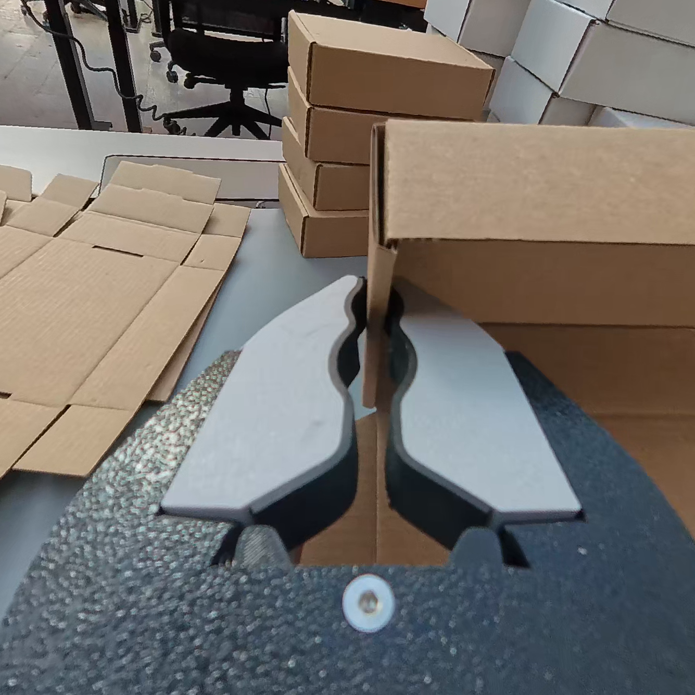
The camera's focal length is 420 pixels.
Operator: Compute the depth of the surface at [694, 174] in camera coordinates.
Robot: 9.1 cm
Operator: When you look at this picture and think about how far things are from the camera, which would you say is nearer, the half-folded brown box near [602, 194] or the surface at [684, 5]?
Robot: The half-folded brown box near [602, 194]
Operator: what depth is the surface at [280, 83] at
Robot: 181.5 cm
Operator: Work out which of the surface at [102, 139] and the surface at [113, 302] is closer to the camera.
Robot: The surface at [113, 302]
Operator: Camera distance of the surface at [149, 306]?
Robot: 31.3 cm
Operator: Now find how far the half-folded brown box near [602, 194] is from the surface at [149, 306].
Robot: 30.1 cm
